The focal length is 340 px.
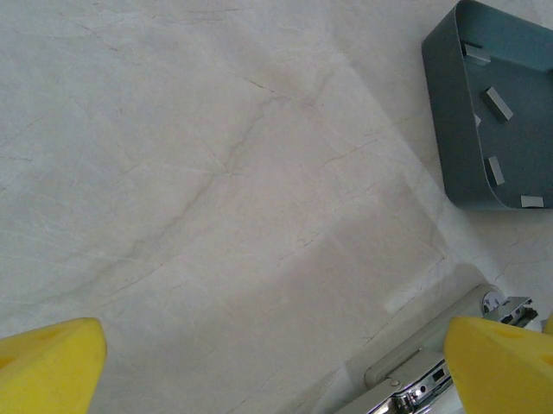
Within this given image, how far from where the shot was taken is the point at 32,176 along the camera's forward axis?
0.171m

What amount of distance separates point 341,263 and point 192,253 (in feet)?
0.337

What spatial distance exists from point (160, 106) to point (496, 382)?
202 millimetres

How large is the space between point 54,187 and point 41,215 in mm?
15

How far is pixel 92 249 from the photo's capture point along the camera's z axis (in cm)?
17.6

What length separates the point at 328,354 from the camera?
218mm

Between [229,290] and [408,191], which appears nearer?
[229,290]

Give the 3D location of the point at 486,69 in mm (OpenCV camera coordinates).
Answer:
(224, -144, 349)

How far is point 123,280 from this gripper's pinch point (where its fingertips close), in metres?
0.117

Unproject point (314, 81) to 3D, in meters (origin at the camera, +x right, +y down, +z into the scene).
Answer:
(0.032, -0.096, 0.256)

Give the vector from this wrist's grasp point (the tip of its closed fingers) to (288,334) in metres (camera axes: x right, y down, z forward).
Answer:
(0.009, 0.043, 0.117)

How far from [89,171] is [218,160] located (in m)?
0.073

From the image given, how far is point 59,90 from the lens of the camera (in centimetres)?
18.4

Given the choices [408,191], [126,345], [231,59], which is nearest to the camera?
[126,345]

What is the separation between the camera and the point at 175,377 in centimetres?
18.0

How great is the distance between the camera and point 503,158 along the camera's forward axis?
1.085 ft

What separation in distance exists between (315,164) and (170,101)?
4.15 inches

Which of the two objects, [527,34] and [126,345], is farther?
[527,34]

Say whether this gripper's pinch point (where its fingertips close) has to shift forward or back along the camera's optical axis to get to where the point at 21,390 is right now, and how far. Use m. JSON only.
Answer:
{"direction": "back", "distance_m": 0.029}

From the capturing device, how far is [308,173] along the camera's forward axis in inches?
9.38

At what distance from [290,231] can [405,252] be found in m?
0.099

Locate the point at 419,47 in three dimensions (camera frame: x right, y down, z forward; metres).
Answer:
(0.138, -0.150, 0.315)

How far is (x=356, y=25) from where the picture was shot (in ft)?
0.941

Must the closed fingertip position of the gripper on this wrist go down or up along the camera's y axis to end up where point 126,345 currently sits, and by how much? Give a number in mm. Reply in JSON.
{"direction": "down", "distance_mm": 36}

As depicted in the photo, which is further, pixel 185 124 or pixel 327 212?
pixel 327 212

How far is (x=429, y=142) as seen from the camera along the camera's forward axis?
0.294 meters

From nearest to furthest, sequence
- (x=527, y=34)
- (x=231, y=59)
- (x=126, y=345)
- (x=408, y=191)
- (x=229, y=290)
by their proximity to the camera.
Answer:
(x=126, y=345), (x=229, y=290), (x=231, y=59), (x=408, y=191), (x=527, y=34)
